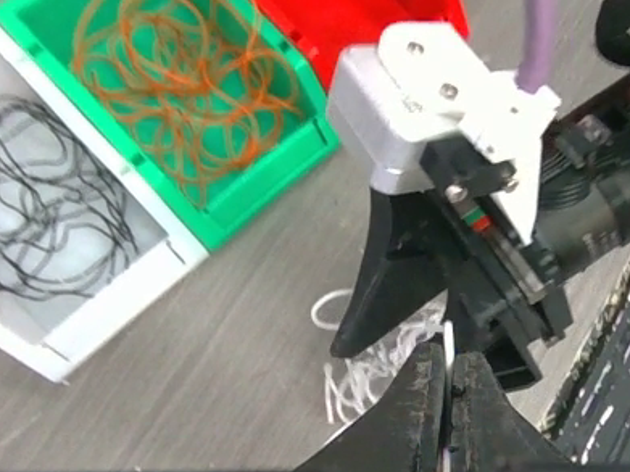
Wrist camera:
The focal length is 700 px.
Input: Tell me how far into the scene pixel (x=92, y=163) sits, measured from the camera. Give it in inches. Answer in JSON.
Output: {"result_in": 19.9}
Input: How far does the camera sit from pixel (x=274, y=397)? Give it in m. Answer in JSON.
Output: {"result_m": 0.479}
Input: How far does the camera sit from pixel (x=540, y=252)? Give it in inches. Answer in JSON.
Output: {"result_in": 9.2}
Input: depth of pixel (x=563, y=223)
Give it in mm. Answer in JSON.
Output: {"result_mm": 248}
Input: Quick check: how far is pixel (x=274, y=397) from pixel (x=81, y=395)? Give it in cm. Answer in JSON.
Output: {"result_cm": 12.2}
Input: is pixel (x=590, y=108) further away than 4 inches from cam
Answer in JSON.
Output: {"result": true}
